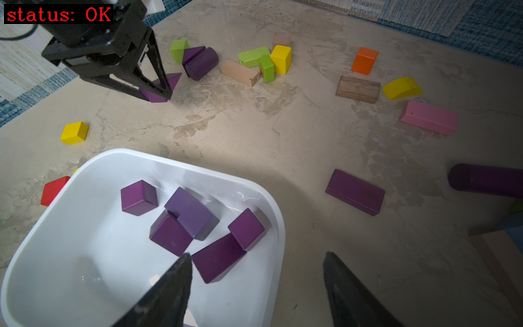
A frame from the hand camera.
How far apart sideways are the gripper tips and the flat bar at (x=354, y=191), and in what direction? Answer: right by 11.3 centimeters
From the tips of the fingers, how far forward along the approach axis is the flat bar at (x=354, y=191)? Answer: 11.9 centimeters
